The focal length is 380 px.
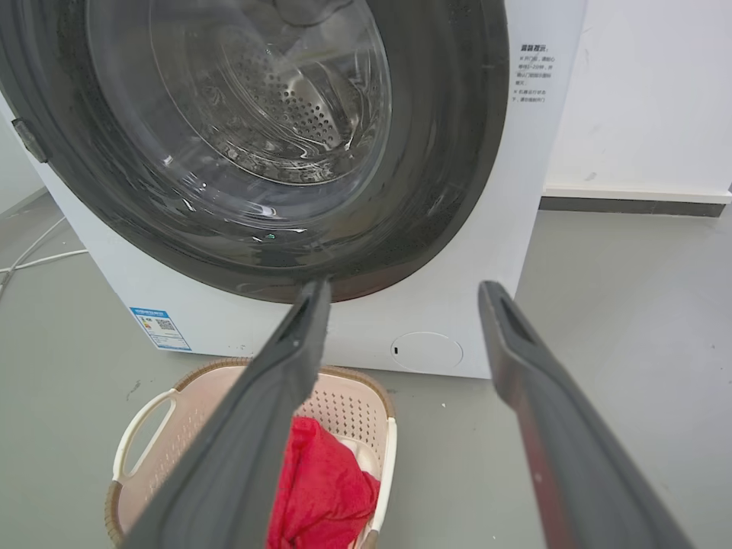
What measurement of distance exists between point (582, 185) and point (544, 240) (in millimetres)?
201

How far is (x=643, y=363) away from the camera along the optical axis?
2.127ft

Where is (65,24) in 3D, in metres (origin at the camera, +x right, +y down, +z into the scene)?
(-0.282, -0.235, 0.360)

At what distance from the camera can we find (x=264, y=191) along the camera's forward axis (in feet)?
1.60

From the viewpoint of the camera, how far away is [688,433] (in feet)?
1.79

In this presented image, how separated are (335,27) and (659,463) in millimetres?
721

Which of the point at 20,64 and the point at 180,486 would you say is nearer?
the point at 180,486

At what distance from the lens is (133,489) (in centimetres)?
45.8

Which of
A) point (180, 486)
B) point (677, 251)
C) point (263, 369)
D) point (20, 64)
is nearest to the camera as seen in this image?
point (180, 486)

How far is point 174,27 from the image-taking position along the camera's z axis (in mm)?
392

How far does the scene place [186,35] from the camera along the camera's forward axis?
1.307 ft

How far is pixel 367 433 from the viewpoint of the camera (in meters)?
0.55

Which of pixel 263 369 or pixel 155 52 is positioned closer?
pixel 263 369

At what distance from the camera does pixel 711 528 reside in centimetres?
44.9

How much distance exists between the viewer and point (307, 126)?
0.45 meters

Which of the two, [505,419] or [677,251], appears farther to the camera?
[677,251]

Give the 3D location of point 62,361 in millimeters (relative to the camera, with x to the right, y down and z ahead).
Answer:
(-621, 177, 807)

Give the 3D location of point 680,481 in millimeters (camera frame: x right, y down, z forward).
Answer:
(455, 302, 498)

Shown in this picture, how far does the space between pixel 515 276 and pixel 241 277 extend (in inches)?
14.07

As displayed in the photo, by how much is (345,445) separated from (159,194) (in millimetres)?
412

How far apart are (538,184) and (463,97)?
0.446ft

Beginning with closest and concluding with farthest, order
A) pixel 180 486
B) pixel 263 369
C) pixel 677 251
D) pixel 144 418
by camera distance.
pixel 180 486 < pixel 263 369 < pixel 144 418 < pixel 677 251

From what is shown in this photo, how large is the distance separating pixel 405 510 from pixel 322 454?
14.1cm
